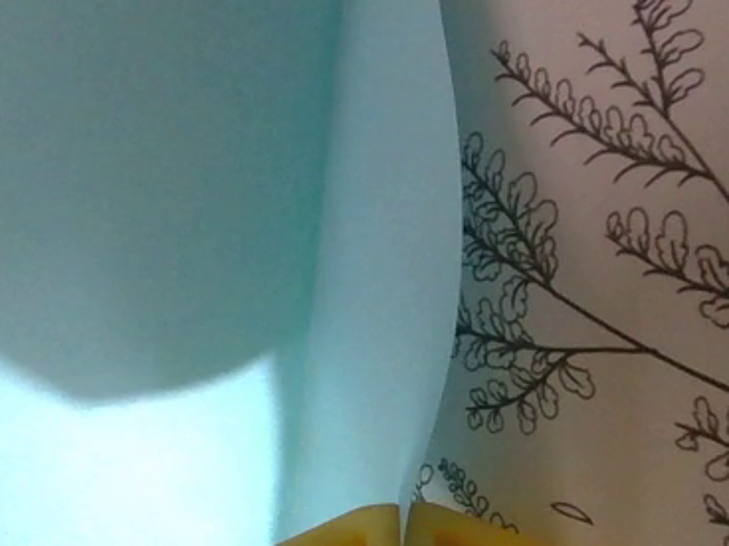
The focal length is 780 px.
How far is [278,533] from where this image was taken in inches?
4.49

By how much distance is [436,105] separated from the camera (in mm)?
85

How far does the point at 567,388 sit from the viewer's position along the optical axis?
0.08 meters

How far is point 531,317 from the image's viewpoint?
8.3cm

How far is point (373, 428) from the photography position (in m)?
0.10

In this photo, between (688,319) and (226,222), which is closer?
(688,319)

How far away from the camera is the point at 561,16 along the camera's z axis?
0.07 m

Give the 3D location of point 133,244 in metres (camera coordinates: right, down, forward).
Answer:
(-0.028, -0.004, 0.094)

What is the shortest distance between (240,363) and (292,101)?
0.114 ft

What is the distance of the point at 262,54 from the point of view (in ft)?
0.30

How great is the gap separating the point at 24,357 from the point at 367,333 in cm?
4.2

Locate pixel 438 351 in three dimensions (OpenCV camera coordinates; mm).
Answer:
(9, 9, 89)

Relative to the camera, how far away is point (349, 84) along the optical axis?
92 mm

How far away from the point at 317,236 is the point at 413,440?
0.092 feet

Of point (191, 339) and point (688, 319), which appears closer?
point (688, 319)

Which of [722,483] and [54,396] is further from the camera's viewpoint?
[54,396]

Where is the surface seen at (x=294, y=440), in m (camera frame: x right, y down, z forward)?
(-0.010, 0.023, 0.108)

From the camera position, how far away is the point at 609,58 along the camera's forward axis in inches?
2.85

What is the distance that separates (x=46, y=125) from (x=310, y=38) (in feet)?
0.10

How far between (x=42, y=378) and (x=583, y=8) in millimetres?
76
